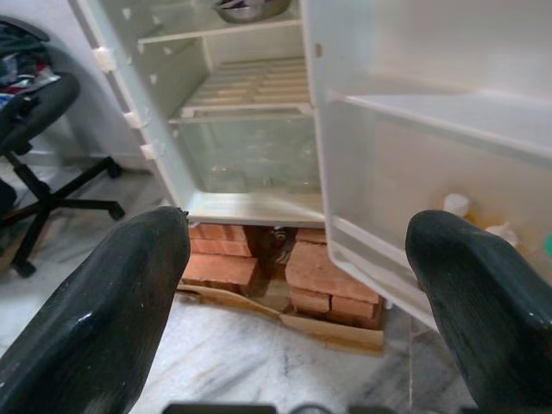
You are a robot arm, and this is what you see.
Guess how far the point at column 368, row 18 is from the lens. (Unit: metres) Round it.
0.41 m.

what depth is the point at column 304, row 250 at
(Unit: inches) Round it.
32 in.

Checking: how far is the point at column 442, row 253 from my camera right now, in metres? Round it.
0.08 m.

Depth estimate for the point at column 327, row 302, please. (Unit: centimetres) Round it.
79 cm.

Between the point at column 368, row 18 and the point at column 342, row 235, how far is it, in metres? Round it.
0.33 m.

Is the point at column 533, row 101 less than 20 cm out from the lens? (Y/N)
N.

